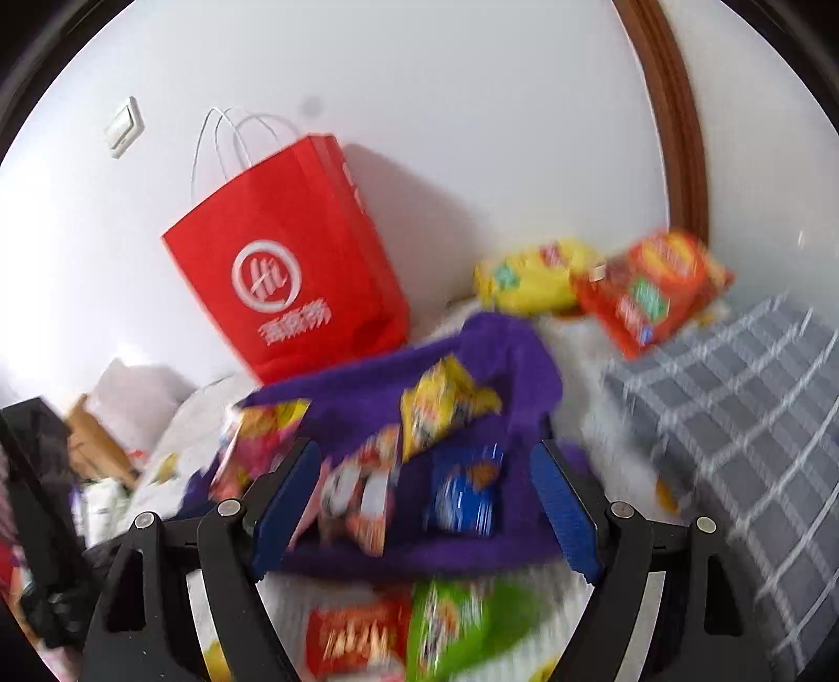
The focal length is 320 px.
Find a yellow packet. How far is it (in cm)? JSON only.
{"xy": [447, 398], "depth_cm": 23.8}
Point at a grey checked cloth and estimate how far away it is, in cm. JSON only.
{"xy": [700, 392], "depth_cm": 16.6}
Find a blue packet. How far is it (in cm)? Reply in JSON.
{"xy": [464, 475], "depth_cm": 21.0}
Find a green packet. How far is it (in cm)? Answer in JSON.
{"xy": [461, 624], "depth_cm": 12.7}
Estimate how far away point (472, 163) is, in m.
0.358
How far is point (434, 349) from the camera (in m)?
0.319
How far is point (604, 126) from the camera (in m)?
0.313
